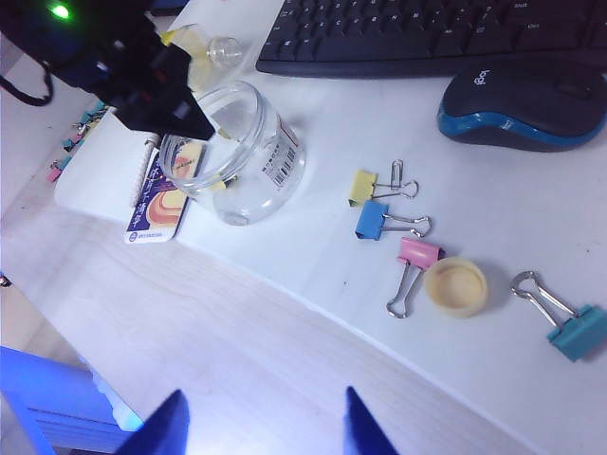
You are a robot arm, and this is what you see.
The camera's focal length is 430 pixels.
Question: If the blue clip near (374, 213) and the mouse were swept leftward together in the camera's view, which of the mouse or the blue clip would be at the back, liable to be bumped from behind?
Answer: the mouse

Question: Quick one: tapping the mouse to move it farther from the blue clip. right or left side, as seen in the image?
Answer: left

